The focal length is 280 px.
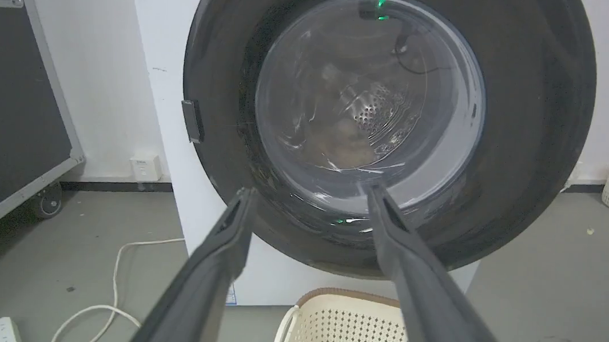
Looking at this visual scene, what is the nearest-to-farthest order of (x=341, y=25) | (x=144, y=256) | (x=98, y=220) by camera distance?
(x=341, y=25) < (x=144, y=256) < (x=98, y=220)

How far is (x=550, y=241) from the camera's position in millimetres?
860

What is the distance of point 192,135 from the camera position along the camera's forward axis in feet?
1.371

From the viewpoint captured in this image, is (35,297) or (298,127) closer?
(298,127)

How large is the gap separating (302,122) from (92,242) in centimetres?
84.6

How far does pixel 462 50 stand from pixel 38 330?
1018 millimetres

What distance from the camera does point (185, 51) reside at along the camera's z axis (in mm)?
384

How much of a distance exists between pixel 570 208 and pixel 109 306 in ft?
5.142

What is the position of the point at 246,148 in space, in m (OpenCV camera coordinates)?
(-0.092, -0.036, 0.452)

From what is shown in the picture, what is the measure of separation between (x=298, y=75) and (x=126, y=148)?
93.6 cm

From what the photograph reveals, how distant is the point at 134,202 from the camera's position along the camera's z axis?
110.0cm

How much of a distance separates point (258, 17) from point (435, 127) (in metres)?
0.317

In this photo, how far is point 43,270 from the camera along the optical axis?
2.589 feet

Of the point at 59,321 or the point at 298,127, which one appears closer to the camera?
the point at 298,127

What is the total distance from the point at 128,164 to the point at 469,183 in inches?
46.50

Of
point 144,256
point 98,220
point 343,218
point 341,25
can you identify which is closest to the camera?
point 341,25

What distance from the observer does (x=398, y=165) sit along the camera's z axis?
498 mm

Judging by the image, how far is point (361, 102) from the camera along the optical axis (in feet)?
1.549

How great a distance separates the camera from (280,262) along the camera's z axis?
1.900ft

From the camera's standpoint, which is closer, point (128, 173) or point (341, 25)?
point (341, 25)

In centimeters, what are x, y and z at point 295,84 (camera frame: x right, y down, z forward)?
(-1.5, -13.9, 45.3)

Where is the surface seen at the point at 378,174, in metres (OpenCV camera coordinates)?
(0.136, 0.008, 0.512)

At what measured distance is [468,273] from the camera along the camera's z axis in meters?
0.589
